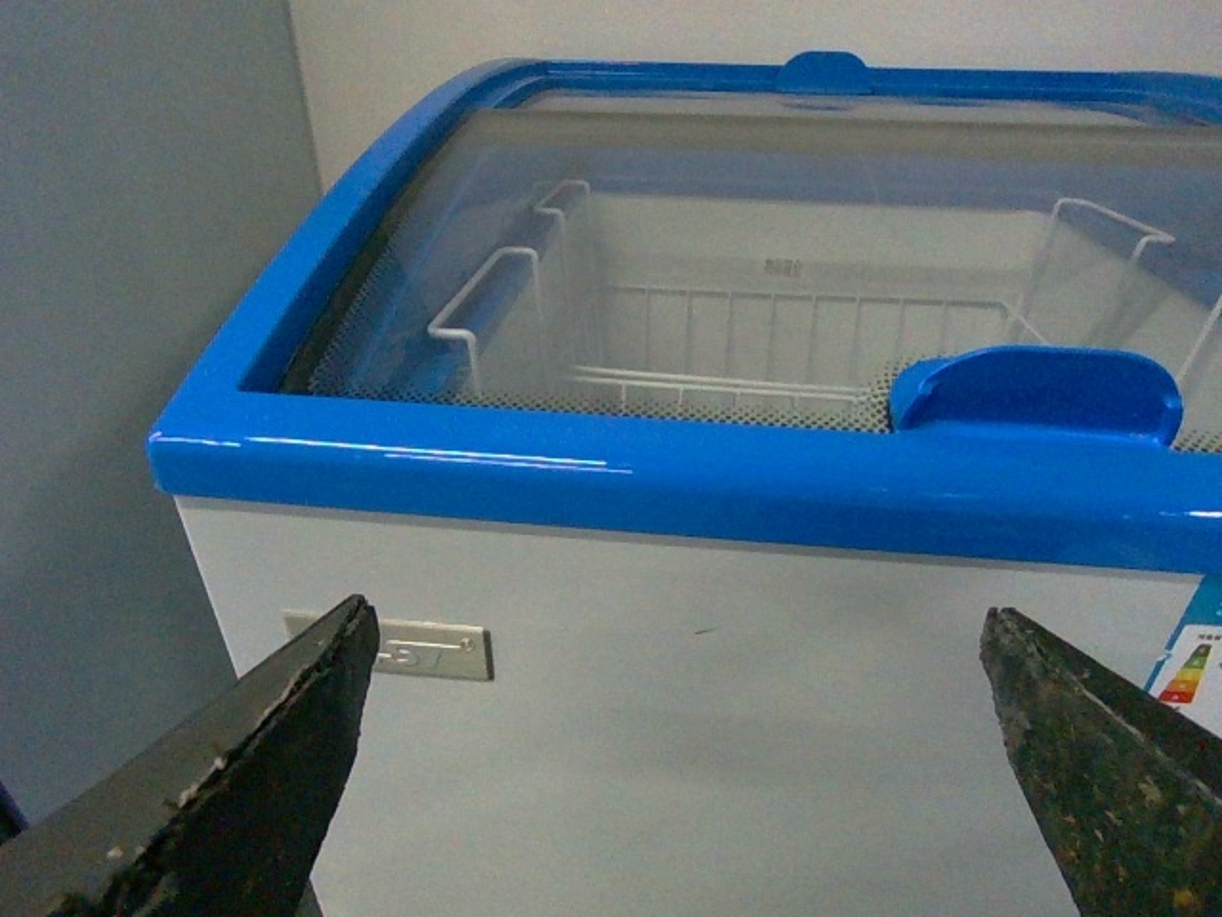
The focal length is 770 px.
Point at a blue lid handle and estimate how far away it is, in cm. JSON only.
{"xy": [1030, 392], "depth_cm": 22.5}
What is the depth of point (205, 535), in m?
0.251
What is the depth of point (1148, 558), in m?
0.210
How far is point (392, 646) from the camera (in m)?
0.263
